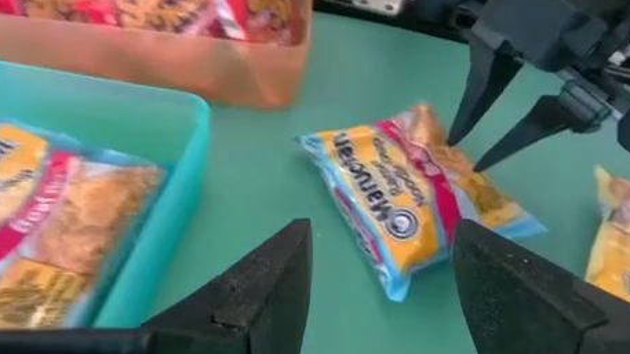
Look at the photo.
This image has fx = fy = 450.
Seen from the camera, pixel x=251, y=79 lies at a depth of 35.9 centimeters.
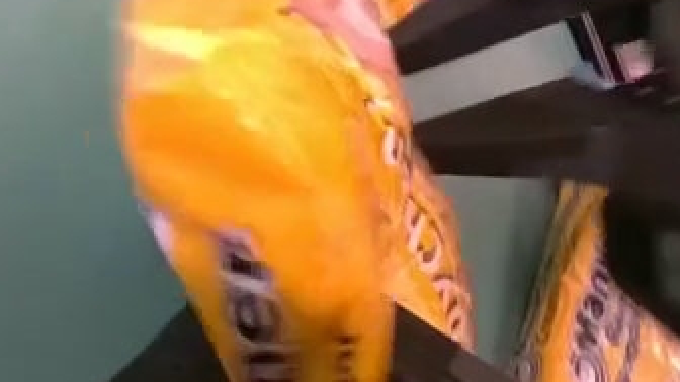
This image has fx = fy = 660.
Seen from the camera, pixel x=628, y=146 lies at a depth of 16.8 centimeters.
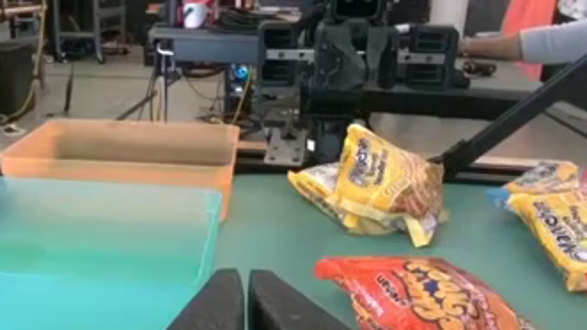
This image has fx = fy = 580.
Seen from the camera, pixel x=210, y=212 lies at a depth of 50.3 centimeters.
